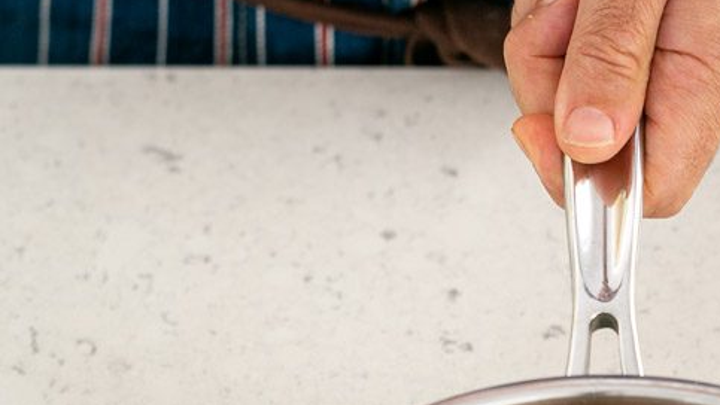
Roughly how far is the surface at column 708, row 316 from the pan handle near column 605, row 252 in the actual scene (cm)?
12.8 cm

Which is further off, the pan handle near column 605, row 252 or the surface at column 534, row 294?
the surface at column 534, row 294

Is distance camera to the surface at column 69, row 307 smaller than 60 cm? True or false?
false

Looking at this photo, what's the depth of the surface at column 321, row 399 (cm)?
86.2 cm

